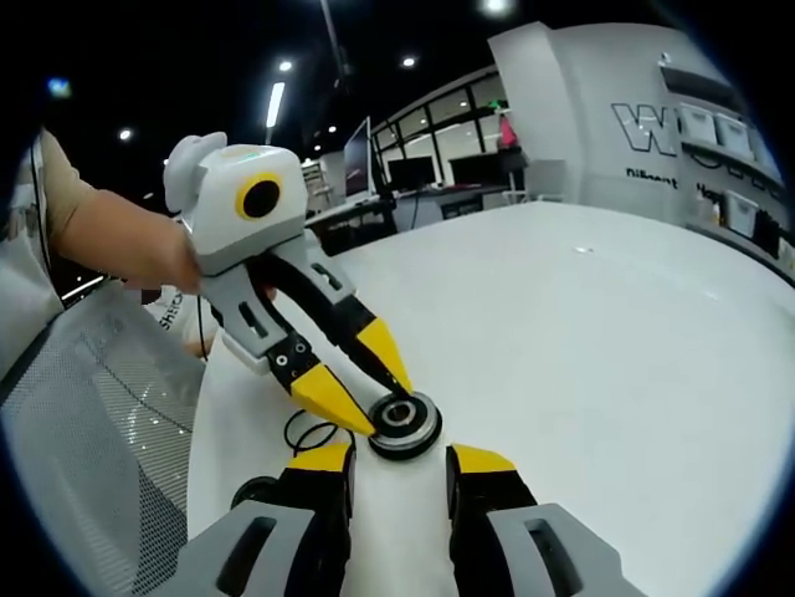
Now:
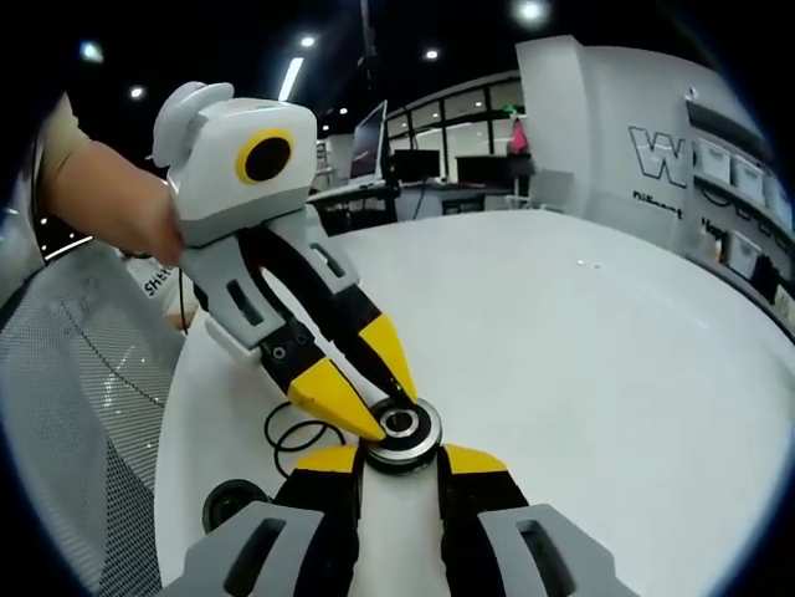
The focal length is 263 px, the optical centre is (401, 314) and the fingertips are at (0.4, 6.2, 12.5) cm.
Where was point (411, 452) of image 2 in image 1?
[410, 438]
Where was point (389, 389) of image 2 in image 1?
[390, 385]
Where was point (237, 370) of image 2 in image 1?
[257, 380]
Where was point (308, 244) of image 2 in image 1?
[309, 264]
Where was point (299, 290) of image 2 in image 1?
[306, 304]
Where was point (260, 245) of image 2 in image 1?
[267, 270]
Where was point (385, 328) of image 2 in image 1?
[380, 331]
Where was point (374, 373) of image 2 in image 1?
[374, 371]
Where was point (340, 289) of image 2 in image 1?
[339, 300]
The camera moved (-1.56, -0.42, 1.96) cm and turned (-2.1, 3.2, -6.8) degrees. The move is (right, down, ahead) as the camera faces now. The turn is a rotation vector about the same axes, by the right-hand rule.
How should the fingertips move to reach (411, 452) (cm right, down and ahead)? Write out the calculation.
In image 1: (410, 438)
Lens distortion: too large to triangulate
Depth ≈ 10.9 cm
Right of the camera ≈ 0.5 cm
Down from the camera ≈ 6.3 cm
From the fingertips = (right, down, depth) - fingertips = (0.5, 6.3, 10.9) - (0.4, 6.2, 12.5) = (0.1, 0.1, -1.6) cm
Would the fingertips close on that exact spot? yes
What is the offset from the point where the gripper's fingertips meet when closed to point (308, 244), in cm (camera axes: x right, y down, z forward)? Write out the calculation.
In image 1: (309, 264)
Lens distortion: small
Without the rotation = (309, 264) rotated by (2.1, -3.2, 6.8) degrees = (299, 241)
Parallax in x = 299 - 308 = -9 px, too small to triangulate
Depth ≈ 13.6 cm
Right of the camera ≈ -5.1 cm
Down from the camera ≈ -3.9 cm
From the fingertips = (right, down, depth) - fingertips = (-5.1, -3.9, 13.6) - (0.4, 6.2, 12.5) = (-5.5, -10.1, 1.1) cm
Would the fingertips close on that exact spot? no
